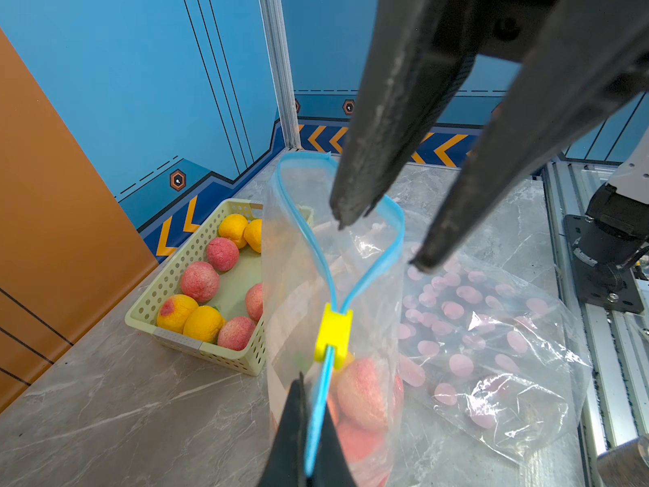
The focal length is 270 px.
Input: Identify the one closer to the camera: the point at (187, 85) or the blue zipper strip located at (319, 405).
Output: The blue zipper strip located at (319, 405).
